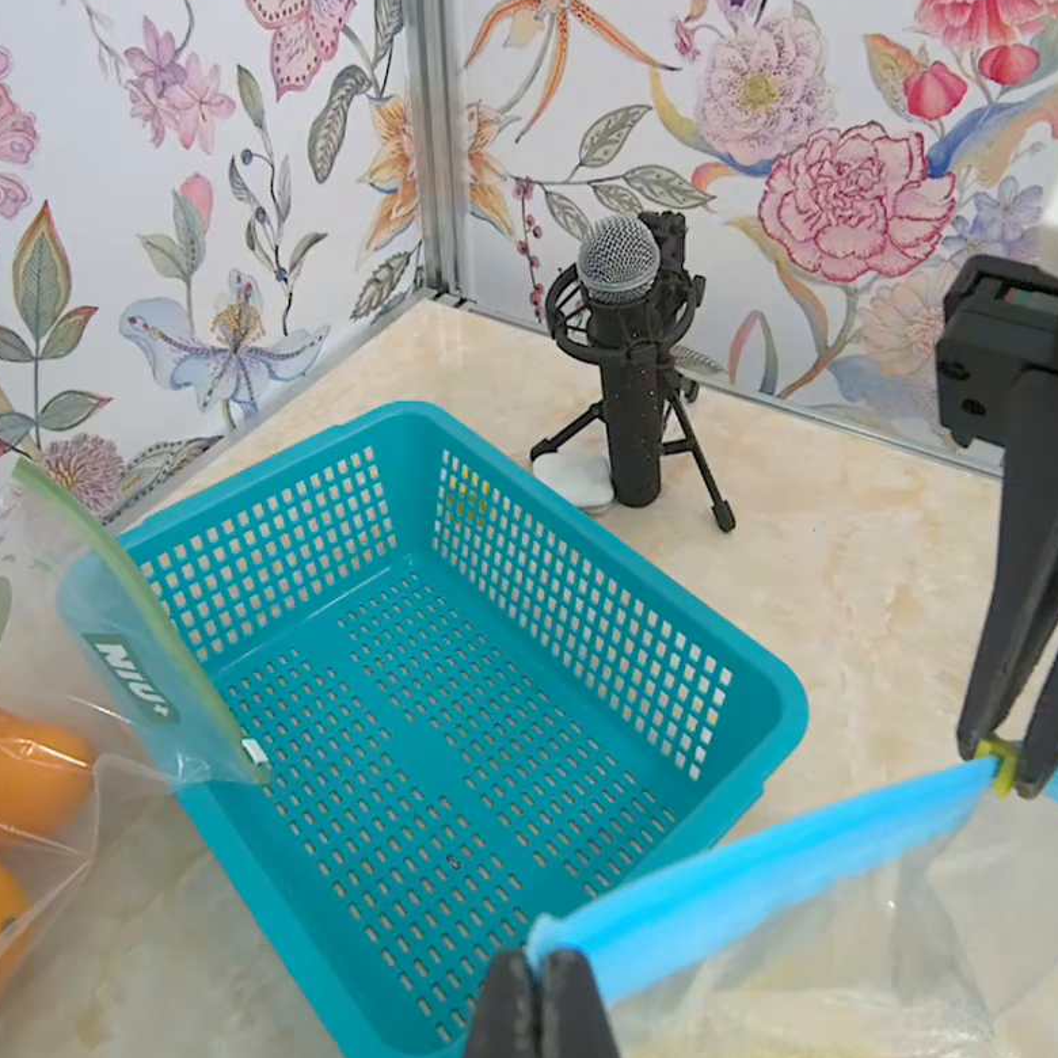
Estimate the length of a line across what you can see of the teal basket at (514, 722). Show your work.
Actual size ≈ 26.1 cm
Edges: (226, 868), (598, 528)
Size in the image = √((598 - 226)² + (868 - 528)²) = 504 px
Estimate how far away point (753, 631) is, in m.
0.623
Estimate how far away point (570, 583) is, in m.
0.562
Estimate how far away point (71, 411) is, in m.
0.667
